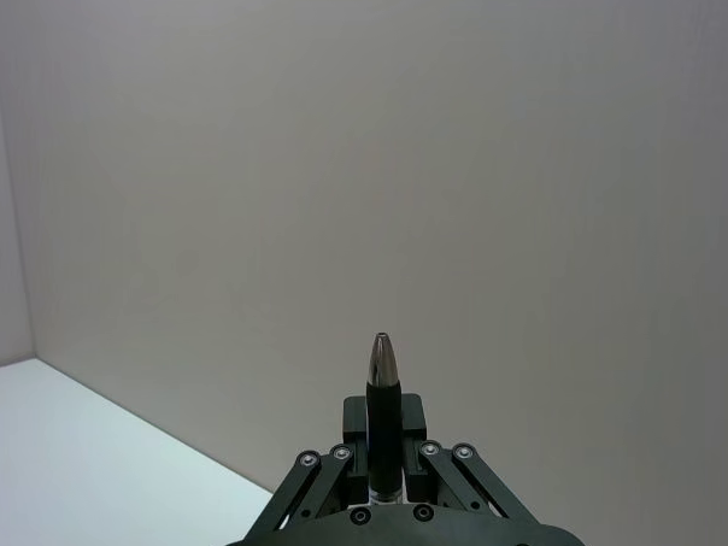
The point at <310, 544> sits 100 millimeters from the camera.
Taking depth into account, the point at <651, 181> and the point at <224, 142> are 320 millimeters apart.
The point at <479, 180> is at a depth of 282 millimeters.
Along the camera's viewing axis, the point at <224, 142> is 405 millimeters out.
Depth-wise, of the point at <680, 210> and the point at <614, 477>, the nearer is the point at <680, 210>.
